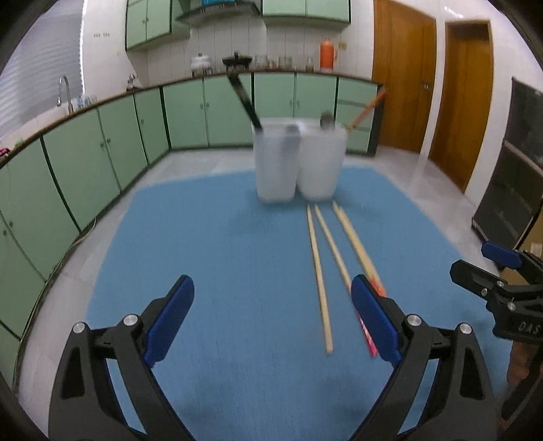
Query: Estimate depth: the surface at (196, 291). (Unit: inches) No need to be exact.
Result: 9
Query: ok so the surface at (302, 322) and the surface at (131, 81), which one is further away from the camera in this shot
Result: surface at (131, 81)
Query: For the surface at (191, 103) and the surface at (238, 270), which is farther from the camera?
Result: surface at (191, 103)
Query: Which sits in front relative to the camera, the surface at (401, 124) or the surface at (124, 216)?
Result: surface at (124, 216)
